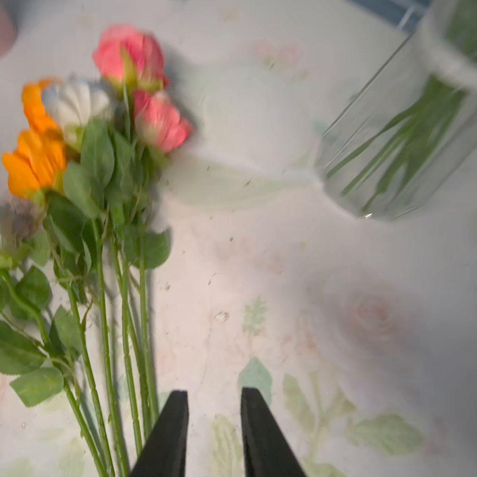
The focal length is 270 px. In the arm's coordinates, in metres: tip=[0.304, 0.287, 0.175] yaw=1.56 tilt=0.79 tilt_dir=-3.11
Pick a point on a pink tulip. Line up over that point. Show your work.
Pink tulip: pixel (162, 126)
Where the gripper would land: (215, 365)
Error right in the picture ≈ -0.050 m
Error up in the picture ≈ 0.204 m
Picture right, in the arm's axes = (cos(yaw), sin(yaw)) = (cos(1.56), sin(1.56)) = (0.011, 1.000)
Picture up, in the arm's axes = (-sin(yaw), cos(yaw)) = (-1.000, 0.011)
Move = error right × picture right + error up × picture up = -0.050 × (0.011, 1.000) + 0.204 × (-1.000, 0.011) = (-0.205, -0.048) m
Goal = tip + move = (0.304, 0.287) + (-0.205, -0.048) = (0.099, 0.239) m
Length of the move = √((-0.205)² + (-0.048)²) = 0.211 m
Lined up before the move (within 0.02 m)? 0.211 ≥ 0.02, so no
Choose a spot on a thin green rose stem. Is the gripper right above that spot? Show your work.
Thin green rose stem: pixel (98, 235)
Where the gripper would land: (215, 365)
Error right in the picture ≈ -0.114 m
Error up in the picture ≈ 0.111 m
Picture right, in the arm's axes = (cos(yaw), sin(yaw)) = (cos(1.56), sin(1.56)) = (0.011, 1.000)
Picture up, in the arm's axes = (-sin(yaw), cos(yaw)) = (-1.000, 0.011)
Move = error right × picture right + error up × picture up = -0.114 × (0.011, 1.000) + 0.111 × (-1.000, 0.011) = (-0.112, -0.113) m
Goal = tip + move = (0.304, 0.287) + (-0.112, -0.113) = (0.192, 0.174) m
Length of the move = √((-0.112)² + (-0.113)²) = 0.159 m
Lined up (within 0.02 m)? 0.159 ≥ 0.02, so no
